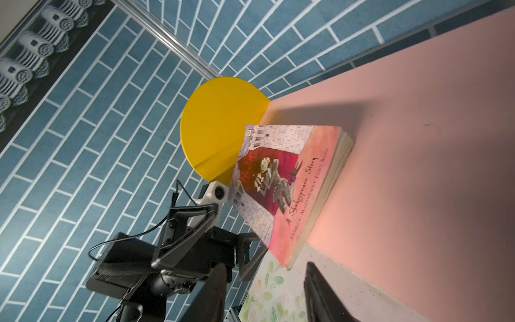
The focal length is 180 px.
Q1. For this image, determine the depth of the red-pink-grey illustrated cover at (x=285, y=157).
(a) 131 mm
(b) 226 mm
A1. b

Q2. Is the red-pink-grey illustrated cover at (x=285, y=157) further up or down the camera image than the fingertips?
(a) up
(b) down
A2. a

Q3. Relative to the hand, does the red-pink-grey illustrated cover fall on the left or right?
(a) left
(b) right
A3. b

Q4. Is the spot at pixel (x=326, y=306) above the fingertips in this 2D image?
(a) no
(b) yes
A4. a

